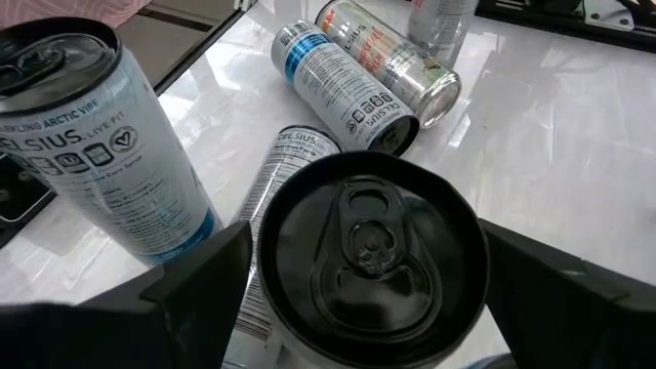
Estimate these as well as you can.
Tool tip moves 5cm along its heading. Still short of the upright blue-labelled can at (x=97, y=153) afterwards?
1: No 2: Yes
Answer:
1: No
For the tool to point directly at the upright blue-labelled can at (x=97, y=153), does it move up or down in the camera picture?
1: up 2: down
Answer:
1: up
How much space is there between your fingertips and the upright dark-topped can at (x=370, y=251)?
1: 1.4cm 2: 3.1cm
Answer:
2: 3.1cm
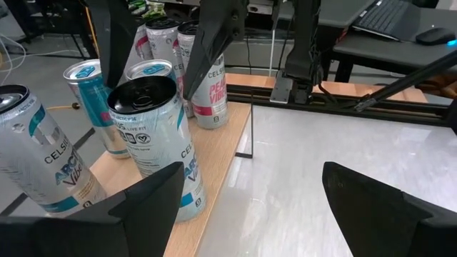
Tool tip moves 10cm along its heading. Still short of the dark-topped can afterwards?
1: No 2: Yes
Answer:
1: No
